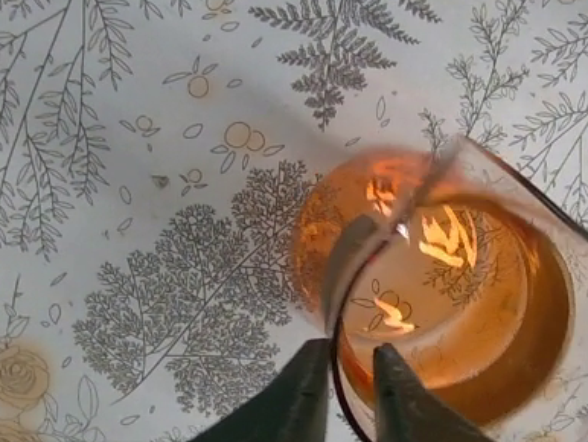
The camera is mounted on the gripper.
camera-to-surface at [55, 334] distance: 0.262 metres.
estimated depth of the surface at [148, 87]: 0.251 metres.
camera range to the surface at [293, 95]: 0.251 metres.
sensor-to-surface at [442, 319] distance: 0.250 metres.
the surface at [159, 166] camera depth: 0.254 metres.
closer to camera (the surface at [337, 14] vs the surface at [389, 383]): The surface at [389, 383].
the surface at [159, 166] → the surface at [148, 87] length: 0.031 metres.
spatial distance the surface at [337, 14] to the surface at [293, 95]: 0.037 metres.
